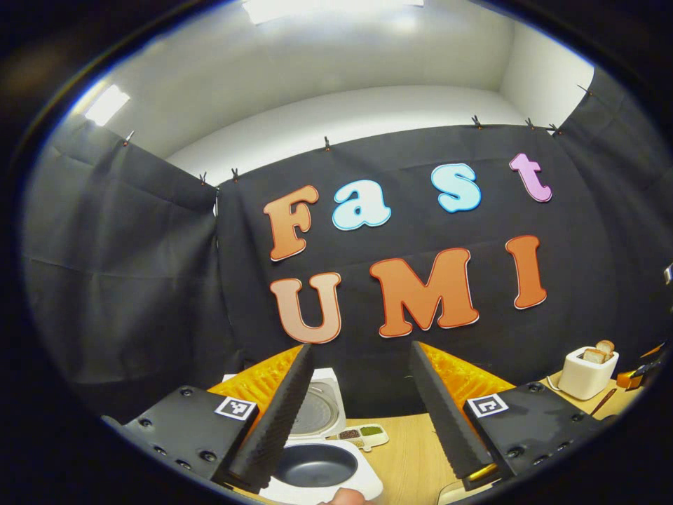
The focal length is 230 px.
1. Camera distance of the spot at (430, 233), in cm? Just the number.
75.8
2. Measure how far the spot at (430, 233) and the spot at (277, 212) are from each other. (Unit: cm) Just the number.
68.5
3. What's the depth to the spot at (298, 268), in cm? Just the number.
91.3
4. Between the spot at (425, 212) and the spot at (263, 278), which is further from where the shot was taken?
spot at (263, 278)
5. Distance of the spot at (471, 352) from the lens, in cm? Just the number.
60.7
